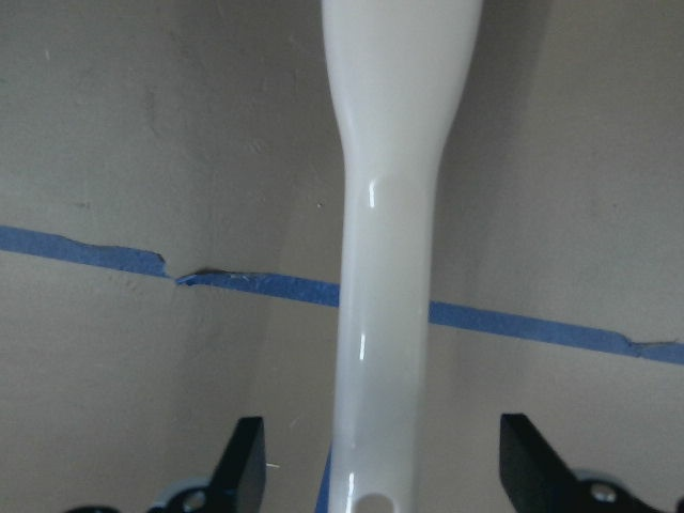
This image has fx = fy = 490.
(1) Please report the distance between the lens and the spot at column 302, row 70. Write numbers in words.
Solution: seventeen centimetres
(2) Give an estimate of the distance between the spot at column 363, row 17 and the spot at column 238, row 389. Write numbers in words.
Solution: sixteen centimetres
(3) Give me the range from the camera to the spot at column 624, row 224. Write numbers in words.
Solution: nineteen centimetres
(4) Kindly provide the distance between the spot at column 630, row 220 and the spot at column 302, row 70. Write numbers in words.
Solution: thirteen centimetres
